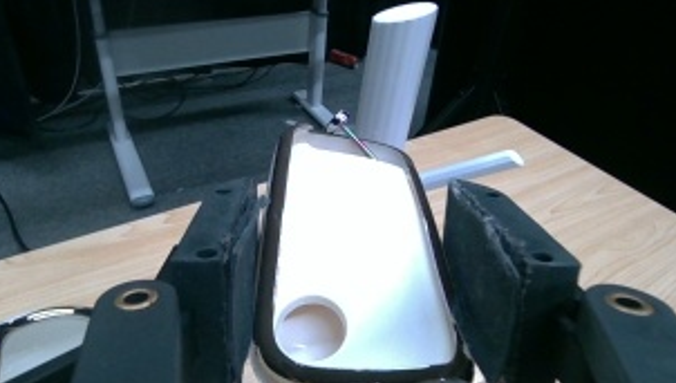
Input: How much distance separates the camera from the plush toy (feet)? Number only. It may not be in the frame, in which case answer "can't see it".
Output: can't see it
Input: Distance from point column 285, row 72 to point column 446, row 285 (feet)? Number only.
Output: 7.3
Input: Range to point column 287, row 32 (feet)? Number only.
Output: 5.7
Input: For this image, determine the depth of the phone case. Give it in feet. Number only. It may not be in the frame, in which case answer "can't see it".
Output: 0.3
